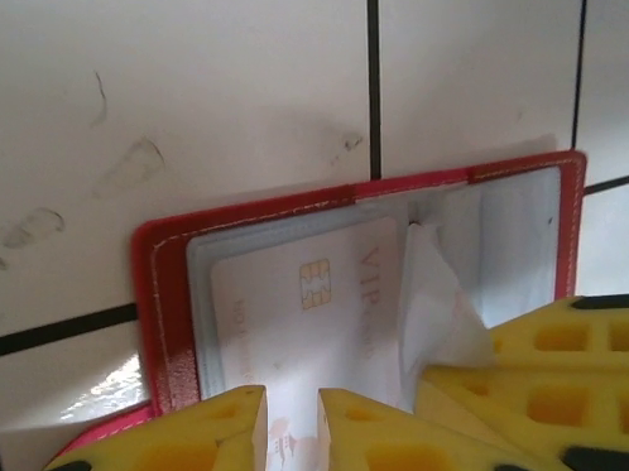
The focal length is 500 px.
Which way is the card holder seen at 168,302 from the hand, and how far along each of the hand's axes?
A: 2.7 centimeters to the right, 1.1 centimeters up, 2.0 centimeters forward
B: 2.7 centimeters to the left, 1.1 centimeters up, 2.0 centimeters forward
B: 2.7 centimeters to the left, 1.1 centimeters up, 2.0 centimeters forward
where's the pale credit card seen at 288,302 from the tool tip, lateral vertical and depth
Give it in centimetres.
0.1 centimeters to the left, 0.1 centimeters up, 3.4 centimeters forward.
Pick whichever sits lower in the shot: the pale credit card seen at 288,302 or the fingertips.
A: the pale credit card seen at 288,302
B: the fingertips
B: the fingertips
